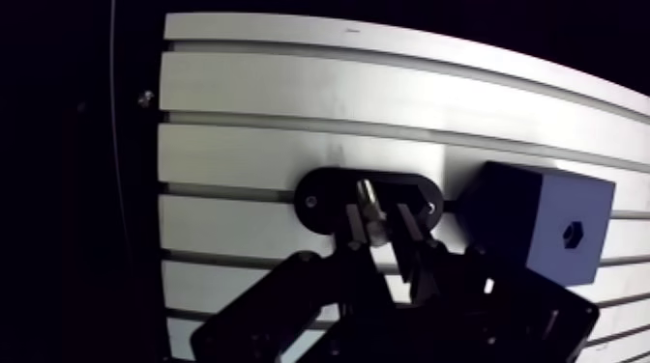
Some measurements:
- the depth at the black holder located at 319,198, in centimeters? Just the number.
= 24.1
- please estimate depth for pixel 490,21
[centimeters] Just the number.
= 23.7
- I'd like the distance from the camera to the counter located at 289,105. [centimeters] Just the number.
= 24.1
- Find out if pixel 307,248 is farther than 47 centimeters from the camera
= no
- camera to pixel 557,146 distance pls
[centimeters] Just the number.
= 25.5
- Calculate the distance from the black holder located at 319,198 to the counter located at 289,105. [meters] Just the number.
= 0.064
